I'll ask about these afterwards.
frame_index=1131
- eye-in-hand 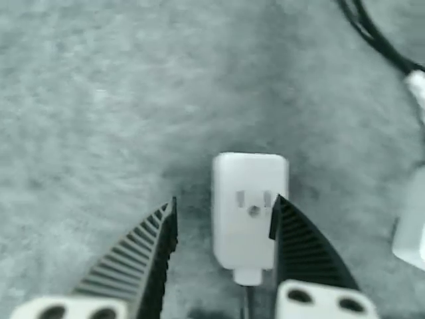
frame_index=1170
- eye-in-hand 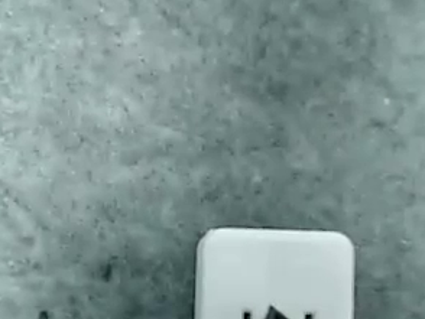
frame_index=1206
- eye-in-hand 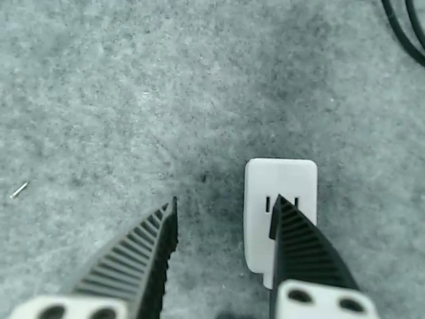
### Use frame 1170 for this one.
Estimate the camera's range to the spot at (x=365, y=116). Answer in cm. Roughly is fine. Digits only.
16

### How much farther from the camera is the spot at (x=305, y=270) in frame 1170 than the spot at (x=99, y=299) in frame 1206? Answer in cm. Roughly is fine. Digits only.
7

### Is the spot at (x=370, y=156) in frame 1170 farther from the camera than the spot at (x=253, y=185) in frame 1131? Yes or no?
Yes

